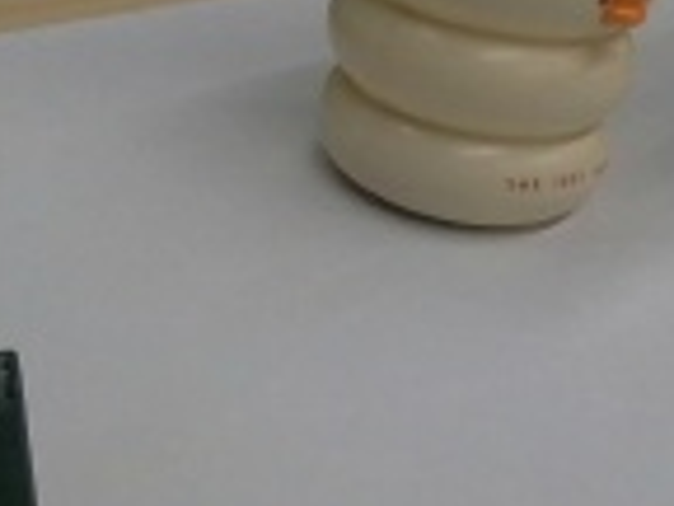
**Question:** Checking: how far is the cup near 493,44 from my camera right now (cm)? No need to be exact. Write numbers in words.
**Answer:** thirty centimetres

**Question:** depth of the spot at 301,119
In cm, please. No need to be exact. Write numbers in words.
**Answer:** thirty-nine centimetres

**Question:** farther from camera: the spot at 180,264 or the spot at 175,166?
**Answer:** the spot at 175,166

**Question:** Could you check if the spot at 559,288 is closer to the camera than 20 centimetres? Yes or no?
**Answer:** no

